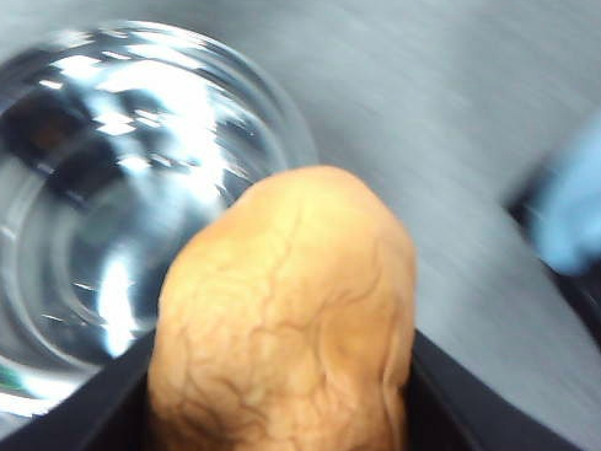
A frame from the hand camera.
### Point (146, 118) and point (341, 323): distance?
A: 20.7 cm
B: 55.9 cm
C: 34.0 cm
C: 34.0 cm

### Tell me the distance from the camera to point (341, 323).
A: 15.8 cm
B: 8.7 cm
B: 8.7 cm

### Let me know the depth of point (114, 301).
A: 23.8 cm
B: 39.0 cm
C: 14.6 cm
B: 39.0 cm

